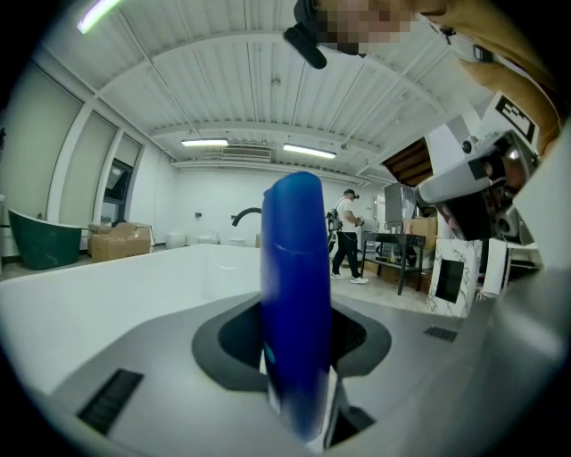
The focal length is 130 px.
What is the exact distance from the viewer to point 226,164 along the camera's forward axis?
11.184 feet

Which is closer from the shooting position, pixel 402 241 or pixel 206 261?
pixel 206 261

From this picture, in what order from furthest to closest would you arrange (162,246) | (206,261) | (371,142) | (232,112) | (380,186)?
(380,186) > (162,246) > (371,142) > (232,112) > (206,261)

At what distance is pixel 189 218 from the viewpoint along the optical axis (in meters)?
3.64

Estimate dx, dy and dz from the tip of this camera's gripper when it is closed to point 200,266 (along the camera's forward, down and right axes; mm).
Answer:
(947, 293, -790)

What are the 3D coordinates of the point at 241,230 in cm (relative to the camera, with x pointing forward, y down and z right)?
(382.8, 8.9, -136.3)

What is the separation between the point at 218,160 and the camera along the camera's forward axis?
334.6 cm

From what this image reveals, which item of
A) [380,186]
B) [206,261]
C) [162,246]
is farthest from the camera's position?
[380,186]

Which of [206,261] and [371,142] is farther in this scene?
[371,142]

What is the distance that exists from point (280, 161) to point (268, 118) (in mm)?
1738

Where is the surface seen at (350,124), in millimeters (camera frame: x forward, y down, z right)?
(2137, -2043, 1231)

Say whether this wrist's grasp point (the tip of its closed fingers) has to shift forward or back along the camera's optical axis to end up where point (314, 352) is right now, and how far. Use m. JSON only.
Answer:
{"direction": "back", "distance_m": 0.024}

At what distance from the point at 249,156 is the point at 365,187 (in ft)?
12.91

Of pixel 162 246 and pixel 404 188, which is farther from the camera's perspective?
pixel 162 246

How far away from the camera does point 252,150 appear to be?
306.9 centimetres

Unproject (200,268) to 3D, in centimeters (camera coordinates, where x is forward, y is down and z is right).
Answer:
(104.8, 36.1, -77.7)

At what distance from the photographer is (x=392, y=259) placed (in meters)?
2.02

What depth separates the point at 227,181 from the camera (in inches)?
149.37

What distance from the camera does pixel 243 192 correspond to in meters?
3.84

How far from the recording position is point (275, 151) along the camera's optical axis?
339.9 centimetres

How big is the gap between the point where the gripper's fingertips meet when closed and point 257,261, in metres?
1.20

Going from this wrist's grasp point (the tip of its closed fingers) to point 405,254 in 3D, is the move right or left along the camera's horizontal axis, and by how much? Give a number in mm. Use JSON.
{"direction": "right", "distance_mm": 1626}

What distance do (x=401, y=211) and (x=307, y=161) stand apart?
2.86 meters

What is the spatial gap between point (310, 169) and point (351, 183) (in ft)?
5.11

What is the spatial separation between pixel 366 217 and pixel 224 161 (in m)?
4.84

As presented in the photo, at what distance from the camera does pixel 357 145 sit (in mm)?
2501

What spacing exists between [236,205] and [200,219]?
1231mm
